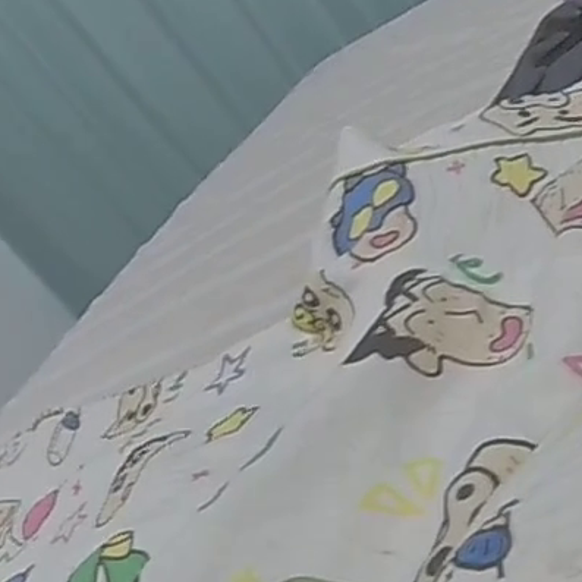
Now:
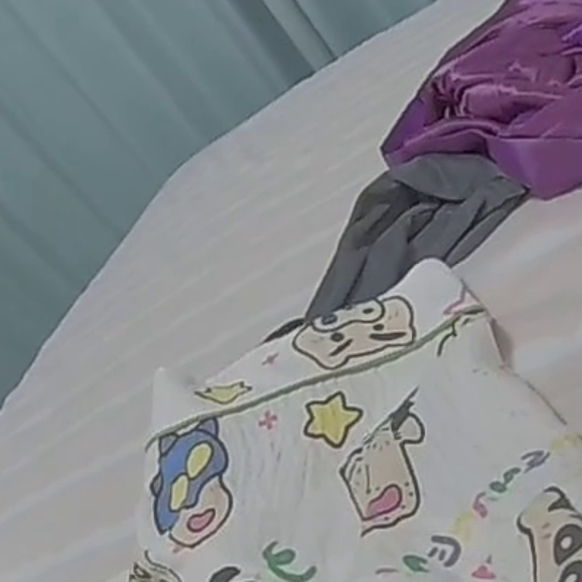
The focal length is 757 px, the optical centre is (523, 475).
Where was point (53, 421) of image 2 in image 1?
[195, 248]
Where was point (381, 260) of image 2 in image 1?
[561, 74]
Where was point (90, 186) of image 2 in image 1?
[227, 80]
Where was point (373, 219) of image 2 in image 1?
[554, 42]
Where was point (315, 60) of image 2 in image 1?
out of view
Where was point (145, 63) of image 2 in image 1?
out of view
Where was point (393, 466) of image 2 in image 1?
out of view
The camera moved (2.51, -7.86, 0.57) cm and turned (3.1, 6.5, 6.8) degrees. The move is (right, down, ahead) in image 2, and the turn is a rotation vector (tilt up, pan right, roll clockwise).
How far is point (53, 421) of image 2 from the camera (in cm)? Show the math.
Same point in image 1: (195, 248)
Lens distortion: too large to triangulate
Estimated depth ≈ 57.3 cm
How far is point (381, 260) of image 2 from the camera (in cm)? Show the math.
Same point in image 1: (561, 74)
Lens distortion: too large to triangulate
Estimated depth ≈ 36.5 cm
